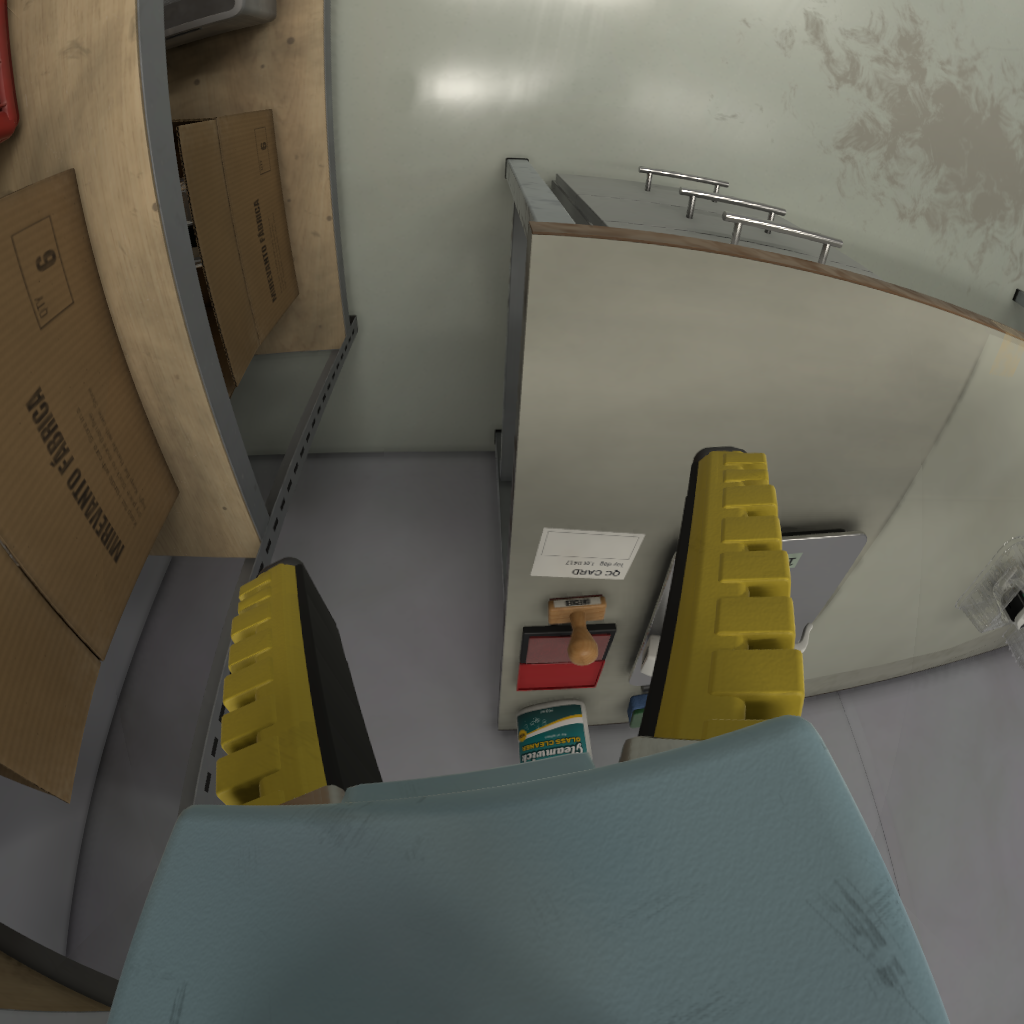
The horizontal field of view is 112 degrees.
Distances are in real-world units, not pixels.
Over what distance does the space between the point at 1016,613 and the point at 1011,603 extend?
21 mm

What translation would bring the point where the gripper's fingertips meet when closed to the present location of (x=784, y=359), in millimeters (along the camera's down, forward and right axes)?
(-129, 217, 215)

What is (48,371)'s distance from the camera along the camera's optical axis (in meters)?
0.290

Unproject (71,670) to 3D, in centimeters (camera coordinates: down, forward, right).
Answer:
(13.2, 31.2, -36.7)

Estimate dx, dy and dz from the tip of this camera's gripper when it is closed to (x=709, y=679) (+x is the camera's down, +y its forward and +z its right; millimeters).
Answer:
(12, -75, 30)

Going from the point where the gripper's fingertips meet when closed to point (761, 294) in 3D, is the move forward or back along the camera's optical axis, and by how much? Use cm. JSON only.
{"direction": "forward", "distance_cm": 17.9}

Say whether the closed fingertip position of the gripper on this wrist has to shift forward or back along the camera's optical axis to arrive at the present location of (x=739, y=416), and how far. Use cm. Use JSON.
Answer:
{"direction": "forward", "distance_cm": 25.5}

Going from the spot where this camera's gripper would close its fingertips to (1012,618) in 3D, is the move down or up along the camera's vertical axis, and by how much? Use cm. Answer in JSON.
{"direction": "down", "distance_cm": 17.2}

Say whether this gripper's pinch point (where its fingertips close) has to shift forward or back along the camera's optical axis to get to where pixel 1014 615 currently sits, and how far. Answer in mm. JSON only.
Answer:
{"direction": "forward", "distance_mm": 443}

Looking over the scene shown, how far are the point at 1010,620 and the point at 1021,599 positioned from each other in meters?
0.043

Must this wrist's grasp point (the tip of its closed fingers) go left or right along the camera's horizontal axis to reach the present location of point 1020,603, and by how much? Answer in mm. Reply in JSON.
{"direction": "right", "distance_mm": 865}

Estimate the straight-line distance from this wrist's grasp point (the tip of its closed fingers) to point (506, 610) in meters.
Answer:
0.436

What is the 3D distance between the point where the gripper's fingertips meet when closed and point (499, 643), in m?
0.844

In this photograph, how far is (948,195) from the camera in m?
0.811

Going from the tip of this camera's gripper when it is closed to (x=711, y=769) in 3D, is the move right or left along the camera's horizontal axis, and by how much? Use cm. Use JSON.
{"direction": "right", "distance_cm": 2.2}

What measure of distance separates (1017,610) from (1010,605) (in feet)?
0.059

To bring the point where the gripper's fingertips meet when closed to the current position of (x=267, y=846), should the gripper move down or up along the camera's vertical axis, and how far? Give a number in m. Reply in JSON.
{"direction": "down", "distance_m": 0.027}

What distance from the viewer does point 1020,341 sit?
327 mm

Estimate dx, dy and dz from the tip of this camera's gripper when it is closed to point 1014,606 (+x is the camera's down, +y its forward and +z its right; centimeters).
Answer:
(15.0, 44.5, 85.7)

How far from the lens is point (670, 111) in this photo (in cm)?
77.1
